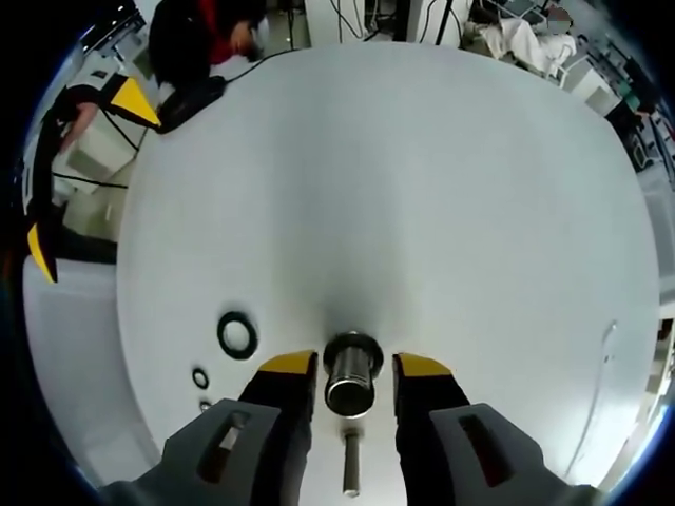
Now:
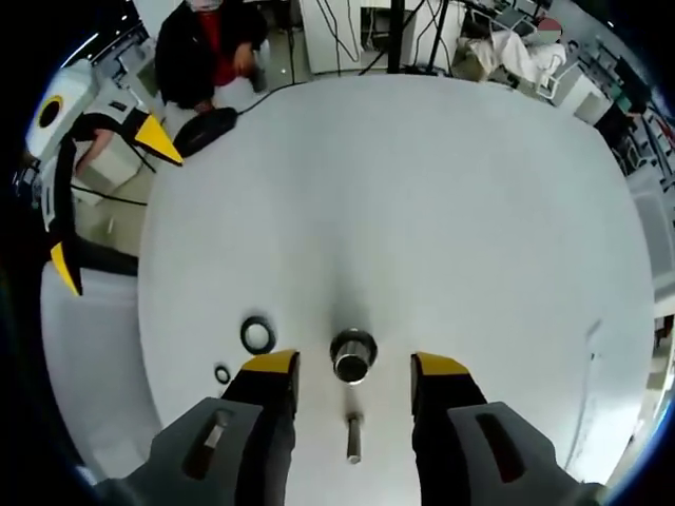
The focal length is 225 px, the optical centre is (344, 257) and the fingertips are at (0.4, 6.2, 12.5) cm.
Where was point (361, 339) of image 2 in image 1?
[362, 346]
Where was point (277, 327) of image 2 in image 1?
[260, 326]
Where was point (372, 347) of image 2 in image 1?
[377, 354]
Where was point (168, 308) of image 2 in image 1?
[146, 300]
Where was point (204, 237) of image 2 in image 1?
[182, 218]
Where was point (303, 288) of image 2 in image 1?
[290, 278]
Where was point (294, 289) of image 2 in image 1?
[280, 279]
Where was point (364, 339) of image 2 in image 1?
[365, 346]
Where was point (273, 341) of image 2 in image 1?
[255, 341]
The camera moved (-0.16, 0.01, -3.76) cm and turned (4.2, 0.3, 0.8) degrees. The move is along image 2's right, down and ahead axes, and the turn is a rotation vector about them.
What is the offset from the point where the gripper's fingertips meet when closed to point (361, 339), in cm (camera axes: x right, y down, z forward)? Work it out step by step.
In image 1: (362, 346)
Lens distortion: small
Corrected for the turn = (362, 346) rotated by (-4.2, -0.3, -0.8) degrees = (363, 365)
Parallax in y = 365 - 339 = 26 px
Pixels from centre = 365 - 257 = 108 px
Depth = (focal length * move down - pixels from centre * move ahead) / parallax = (225 * 0.01 - 108 * (-3.76)) / 26 = (2.25 - (-406.08)) / 26 = 408.33 / 26 = 15.7 cm
Right of the camera: about 1.2 cm
Down from the camera: about 6.1 cm
From the fingertips = (right, down, depth) - fingertips = (1.2, 6.1, 15.7) - (0.4, 6.2, 12.5) = (0.8, -0.1, 3.2) cm
Between the fingers? no
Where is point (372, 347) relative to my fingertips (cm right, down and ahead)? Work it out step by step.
In image 1: (377, 354)
Lens distortion: small
Corrected for the turn = (377, 354) rotated by (-4.2, -0.3, -0.8) degrees = (378, 374)
Parallax in y = 374 - 347 = 27 px
Pixels from centre = 374 - 257 = 117 px
Depth = (focal length * move down - pixels from centre * move ahead) / parallax = (225 * 0.01 - 117 * (-3.76)) / 27 = (2.25 - (-439.92)) / 27 = 442.17 / 27 = 16.4 cm
Right of the camera: about 2.2 cm
Down from the camera: about 7.0 cm
From the fingertips = (right, down, depth) - fingertips = (2.2, 7.0, 16.4) - (0.4, 6.2, 12.5) = (1.8, 0.8, 3.9) cm
Between the fingers? no
